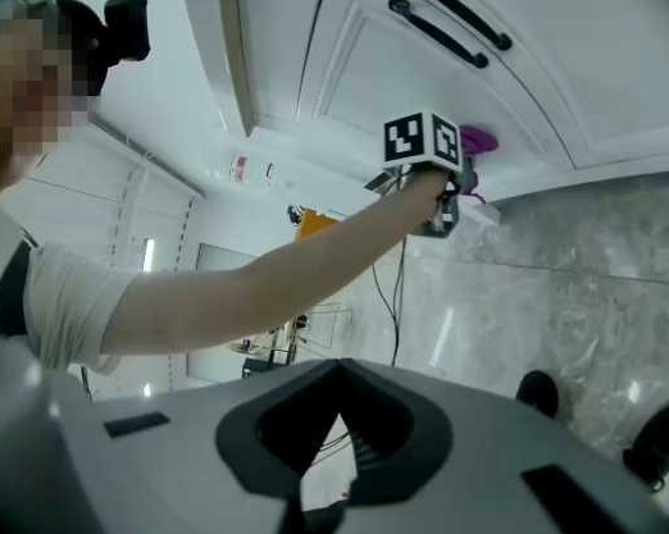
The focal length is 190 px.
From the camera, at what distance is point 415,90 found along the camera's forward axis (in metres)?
0.193

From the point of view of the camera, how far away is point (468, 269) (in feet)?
1.957

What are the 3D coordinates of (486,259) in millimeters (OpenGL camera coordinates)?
(491, 24, -533)

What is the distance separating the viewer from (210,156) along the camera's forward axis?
116.9 centimetres

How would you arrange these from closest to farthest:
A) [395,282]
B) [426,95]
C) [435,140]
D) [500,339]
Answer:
[435,140], [426,95], [500,339], [395,282]

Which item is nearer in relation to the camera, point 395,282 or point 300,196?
point 395,282

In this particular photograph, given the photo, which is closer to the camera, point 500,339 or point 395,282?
point 500,339

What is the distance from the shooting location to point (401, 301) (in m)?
0.938

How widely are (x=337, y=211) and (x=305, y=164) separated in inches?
16.79

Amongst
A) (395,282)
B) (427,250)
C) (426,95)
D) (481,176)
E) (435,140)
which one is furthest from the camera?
(395,282)

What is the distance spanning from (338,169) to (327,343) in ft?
5.356

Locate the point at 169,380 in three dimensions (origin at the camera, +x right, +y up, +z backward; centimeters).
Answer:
(-417.0, -290.7, -363.4)

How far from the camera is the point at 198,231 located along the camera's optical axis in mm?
3701

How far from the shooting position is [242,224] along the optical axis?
3.764 m

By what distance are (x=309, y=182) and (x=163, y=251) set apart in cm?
363.8

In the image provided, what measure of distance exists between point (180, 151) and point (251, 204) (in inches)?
82.70

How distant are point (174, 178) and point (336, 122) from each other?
357.5 cm

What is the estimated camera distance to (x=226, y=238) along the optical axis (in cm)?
378.5

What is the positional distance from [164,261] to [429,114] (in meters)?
4.661

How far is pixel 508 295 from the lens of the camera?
436 millimetres

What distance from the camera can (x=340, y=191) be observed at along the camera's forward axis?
1378mm

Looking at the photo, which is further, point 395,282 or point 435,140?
point 395,282

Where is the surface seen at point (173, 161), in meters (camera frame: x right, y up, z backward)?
(-2.132, 1.383, -1.940)
